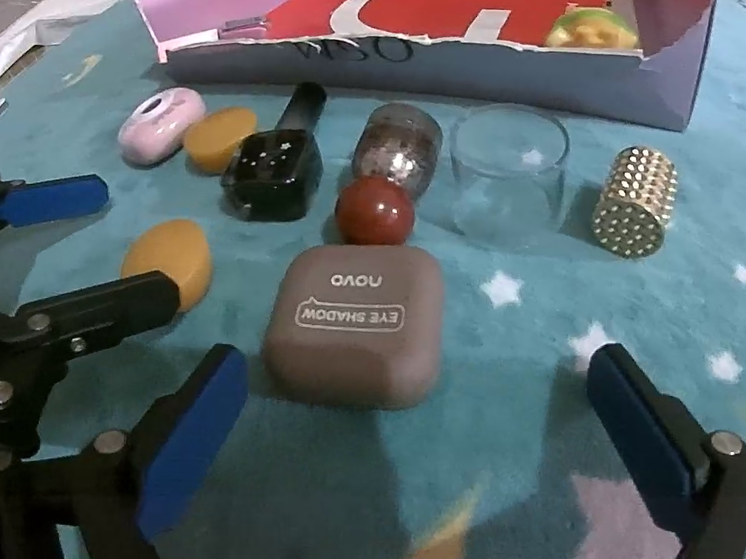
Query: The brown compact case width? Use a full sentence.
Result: The brown compact case is roughly 0.047 meters across.
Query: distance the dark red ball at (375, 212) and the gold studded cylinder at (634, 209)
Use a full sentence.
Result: The distance separating the dark red ball at (375, 212) and the gold studded cylinder at (634, 209) is roughly 0.080 meters.
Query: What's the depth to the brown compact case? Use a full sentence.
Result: The picture puts the brown compact case at a depth of 0.116 meters.
